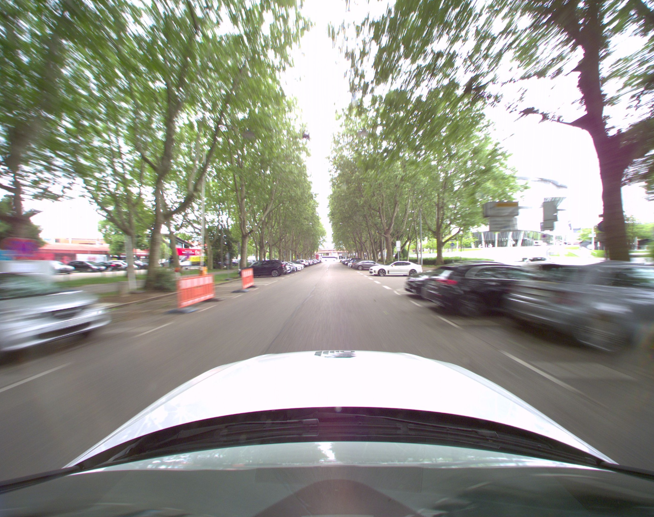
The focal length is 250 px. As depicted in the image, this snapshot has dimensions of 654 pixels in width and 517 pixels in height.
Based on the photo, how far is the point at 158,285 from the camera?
13586 millimetres

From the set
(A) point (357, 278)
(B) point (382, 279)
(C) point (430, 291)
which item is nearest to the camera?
(C) point (430, 291)

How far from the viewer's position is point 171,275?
14.6 metres

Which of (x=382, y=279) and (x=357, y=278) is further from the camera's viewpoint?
(x=357, y=278)

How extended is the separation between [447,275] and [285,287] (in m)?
9.25

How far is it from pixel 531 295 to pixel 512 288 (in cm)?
60

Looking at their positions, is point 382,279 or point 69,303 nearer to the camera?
point 69,303

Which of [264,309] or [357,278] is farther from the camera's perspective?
[357,278]

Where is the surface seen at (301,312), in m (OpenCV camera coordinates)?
(-0.74, 1.53, 7.13)

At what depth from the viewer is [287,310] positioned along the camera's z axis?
24.1 ft

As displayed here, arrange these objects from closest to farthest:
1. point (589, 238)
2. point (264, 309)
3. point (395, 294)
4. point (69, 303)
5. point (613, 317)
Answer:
point (613, 317) → point (69, 303) → point (264, 309) → point (395, 294) → point (589, 238)

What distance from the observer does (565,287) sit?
4.34 m

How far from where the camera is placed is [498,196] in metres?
30.1

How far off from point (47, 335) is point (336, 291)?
29.3 feet

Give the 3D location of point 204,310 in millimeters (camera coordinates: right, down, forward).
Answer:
(-3950, 1668, 8049)

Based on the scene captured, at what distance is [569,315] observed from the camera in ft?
13.6

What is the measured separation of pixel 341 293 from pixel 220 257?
33.1 meters

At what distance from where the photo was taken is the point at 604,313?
13.7 ft

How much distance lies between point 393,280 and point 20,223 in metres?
22.6

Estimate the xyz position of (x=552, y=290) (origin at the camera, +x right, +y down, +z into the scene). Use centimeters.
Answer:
(416, 59, 448)

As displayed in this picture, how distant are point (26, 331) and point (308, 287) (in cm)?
1029

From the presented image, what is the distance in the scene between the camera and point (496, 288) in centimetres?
634

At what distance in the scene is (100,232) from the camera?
148 ft
